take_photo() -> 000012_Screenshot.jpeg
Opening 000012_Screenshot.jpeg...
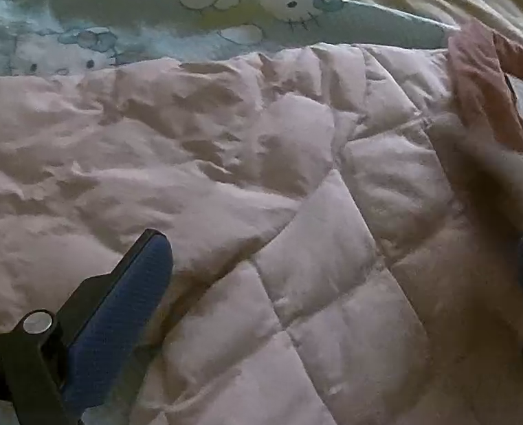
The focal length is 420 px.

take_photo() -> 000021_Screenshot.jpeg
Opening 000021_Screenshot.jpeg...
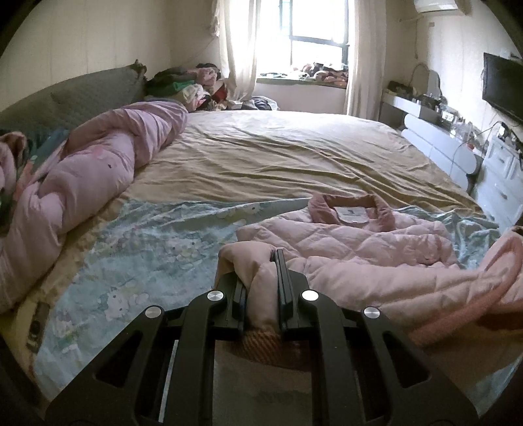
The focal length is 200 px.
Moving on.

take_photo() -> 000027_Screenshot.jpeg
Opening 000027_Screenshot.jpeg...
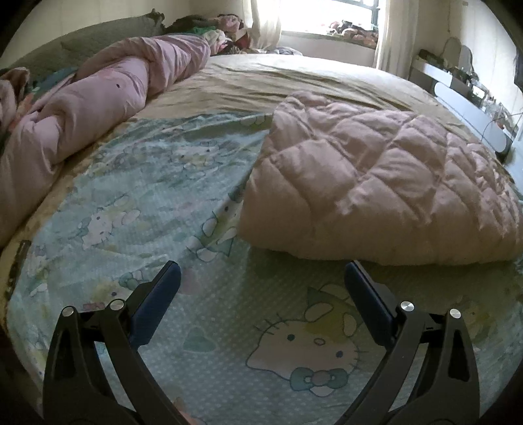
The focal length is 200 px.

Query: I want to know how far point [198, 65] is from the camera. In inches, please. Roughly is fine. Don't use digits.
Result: thirty-one inches
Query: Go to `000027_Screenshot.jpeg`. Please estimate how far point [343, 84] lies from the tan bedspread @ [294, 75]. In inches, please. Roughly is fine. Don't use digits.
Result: eight inches
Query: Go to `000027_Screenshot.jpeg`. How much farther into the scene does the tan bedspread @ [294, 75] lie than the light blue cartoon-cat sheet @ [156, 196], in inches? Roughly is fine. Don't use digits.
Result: sixteen inches
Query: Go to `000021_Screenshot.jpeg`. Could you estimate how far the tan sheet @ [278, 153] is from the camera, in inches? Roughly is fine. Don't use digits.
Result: thirty-one inches
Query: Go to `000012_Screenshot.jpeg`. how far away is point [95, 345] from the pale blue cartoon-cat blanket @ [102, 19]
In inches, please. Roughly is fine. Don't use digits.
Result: twelve inches
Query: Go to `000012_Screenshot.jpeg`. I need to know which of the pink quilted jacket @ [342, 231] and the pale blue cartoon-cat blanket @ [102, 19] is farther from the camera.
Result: the pale blue cartoon-cat blanket
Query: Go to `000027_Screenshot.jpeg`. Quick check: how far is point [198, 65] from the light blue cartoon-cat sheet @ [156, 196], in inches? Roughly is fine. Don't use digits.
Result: thirty-four inches
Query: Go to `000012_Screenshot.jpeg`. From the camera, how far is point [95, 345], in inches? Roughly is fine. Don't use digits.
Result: three inches
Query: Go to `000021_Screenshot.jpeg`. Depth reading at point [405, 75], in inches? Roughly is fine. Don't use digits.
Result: seventy-one inches
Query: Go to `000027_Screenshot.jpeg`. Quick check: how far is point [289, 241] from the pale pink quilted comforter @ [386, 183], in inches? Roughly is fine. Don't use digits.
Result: four inches
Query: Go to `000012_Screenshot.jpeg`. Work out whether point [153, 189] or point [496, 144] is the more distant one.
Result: point [496, 144]
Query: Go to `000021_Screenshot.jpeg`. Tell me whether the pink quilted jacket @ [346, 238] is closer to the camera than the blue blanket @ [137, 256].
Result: yes
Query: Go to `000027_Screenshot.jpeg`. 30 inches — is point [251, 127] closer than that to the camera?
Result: yes
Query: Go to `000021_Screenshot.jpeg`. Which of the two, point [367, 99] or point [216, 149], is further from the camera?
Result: point [367, 99]
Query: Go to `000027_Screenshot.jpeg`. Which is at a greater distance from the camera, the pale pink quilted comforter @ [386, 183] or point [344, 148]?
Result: point [344, 148]
